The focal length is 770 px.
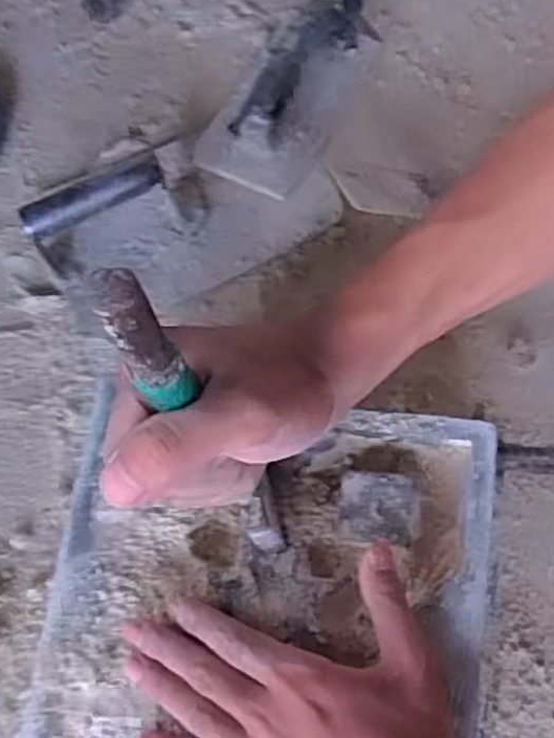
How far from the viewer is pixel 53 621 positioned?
401 mm

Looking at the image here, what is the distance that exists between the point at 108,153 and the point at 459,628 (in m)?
0.480

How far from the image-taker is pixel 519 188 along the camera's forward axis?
0.297 meters

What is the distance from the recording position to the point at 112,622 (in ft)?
1.304

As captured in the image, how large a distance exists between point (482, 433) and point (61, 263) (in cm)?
36.6

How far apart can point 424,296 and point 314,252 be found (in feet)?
1.036

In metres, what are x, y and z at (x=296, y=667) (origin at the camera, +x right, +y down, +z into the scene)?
(0.009, 0.137, 0.341)

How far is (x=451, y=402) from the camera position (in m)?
0.556

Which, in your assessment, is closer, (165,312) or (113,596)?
(113,596)

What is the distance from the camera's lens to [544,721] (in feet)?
1.528

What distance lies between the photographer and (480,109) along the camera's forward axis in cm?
66.7

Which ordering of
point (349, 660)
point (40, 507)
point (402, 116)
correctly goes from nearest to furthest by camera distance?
point (349, 660) → point (40, 507) → point (402, 116)

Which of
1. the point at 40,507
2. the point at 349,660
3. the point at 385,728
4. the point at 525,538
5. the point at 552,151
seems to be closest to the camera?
the point at 552,151

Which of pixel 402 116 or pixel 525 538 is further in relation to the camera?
pixel 402 116

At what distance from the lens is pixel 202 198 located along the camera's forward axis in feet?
2.099

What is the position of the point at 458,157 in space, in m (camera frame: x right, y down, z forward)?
(0.150, -0.172, 0.645)

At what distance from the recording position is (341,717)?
327 mm

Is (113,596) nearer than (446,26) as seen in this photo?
Yes

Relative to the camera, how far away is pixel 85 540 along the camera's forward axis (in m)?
0.416

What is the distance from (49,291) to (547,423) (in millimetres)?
392

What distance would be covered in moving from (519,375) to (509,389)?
0.044ft

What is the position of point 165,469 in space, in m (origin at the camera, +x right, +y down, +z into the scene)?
(-0.037, 0.034, 0.259)

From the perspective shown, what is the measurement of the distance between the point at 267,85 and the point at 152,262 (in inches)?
6.19
